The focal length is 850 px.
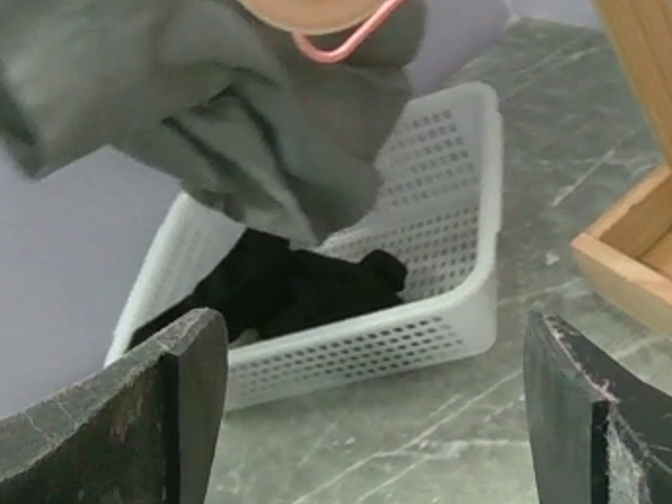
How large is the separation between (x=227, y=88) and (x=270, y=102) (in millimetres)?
27

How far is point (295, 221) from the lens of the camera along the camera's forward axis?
576mm

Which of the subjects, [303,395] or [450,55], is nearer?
[303,395]

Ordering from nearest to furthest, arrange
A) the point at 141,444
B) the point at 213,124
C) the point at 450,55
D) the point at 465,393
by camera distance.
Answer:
the point at 141,444 < the point at 213,124 < the point at 465,393 < the point at 450,55

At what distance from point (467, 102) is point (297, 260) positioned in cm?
20.5

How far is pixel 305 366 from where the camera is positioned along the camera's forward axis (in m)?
0.670

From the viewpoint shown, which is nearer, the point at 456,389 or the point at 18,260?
the point at 456,389

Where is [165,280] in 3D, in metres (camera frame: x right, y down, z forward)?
(-0.156, 0.026, 0.802)

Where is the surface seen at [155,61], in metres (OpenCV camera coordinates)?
(-0.097, -0.103, 0.466)

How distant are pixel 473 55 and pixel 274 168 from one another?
0.555 metres

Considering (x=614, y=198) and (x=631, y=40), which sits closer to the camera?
(x=631, y=40)

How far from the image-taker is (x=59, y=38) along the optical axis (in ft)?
1.458

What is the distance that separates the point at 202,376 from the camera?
0.133 m

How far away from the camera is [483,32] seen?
1017mm

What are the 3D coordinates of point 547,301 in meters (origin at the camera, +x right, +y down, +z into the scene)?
(0.170, 0.040, 0.667)

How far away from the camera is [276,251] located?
74.5 centimetres

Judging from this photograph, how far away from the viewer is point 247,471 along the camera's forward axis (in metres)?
0.708

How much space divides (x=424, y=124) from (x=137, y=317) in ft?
1.012

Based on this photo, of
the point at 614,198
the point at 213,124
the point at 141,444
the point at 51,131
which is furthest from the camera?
the point at 614,198

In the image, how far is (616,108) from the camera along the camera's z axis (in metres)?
0.791

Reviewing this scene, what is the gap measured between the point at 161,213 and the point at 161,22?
456mm

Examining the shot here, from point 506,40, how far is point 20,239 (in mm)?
571

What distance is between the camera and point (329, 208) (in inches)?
22.98
